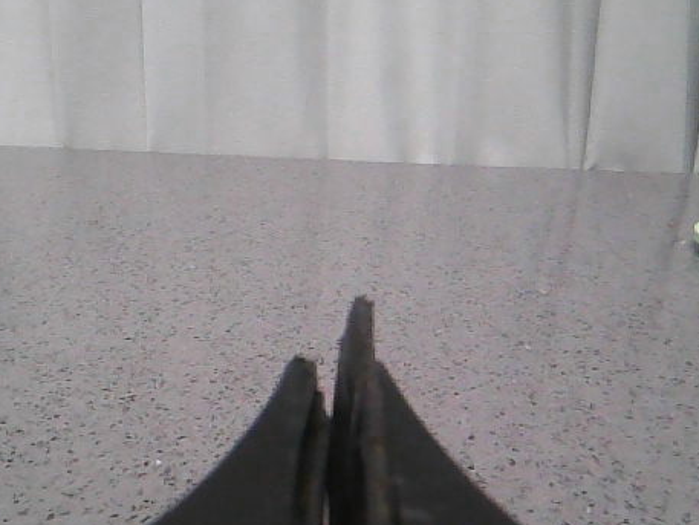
Input: When you look at this photo, can you tell me which of the two, the spot at <637, 8> or the spot at <65, 374>, is positioned farther away from the camera that took it? Answer in JSON.
Output: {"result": "spot at <637, 8>"}
Input: Please identify which of the spot at <231, 126> and the spot at <269, 256> is nearest the camera. Answer in JSON.
Output: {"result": "spot at <269, 256>"}
Input: what is distance between the spot at <386, 39> and the spot at <637, 8>
(Unit: inches) Answer in JSON.
Output: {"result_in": 9.2}
Input: How far away does the spot at <386, 39> sit from the point where this was shot? (Unit: inches) Answer in JSON.
Output: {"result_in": 28.3}
